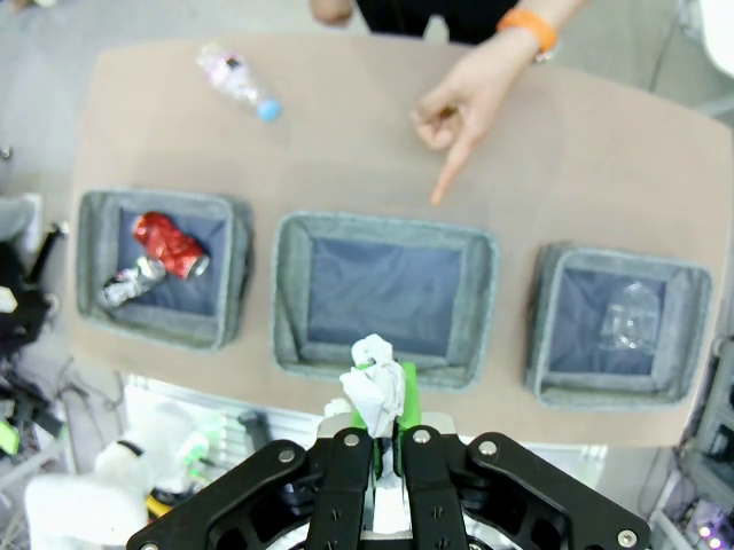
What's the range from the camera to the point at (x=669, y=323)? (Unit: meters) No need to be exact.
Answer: About 0.56 m from the camera.
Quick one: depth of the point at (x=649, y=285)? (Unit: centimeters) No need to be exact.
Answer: Around 57 cm.
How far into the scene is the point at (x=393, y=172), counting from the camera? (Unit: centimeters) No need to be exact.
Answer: I'd estimate 59 cm.
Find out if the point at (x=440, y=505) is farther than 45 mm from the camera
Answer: yes
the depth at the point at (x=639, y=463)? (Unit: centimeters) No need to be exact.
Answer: Estimated at 154 cm.
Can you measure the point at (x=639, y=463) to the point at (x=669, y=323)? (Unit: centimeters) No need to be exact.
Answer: About 147 cm apart.
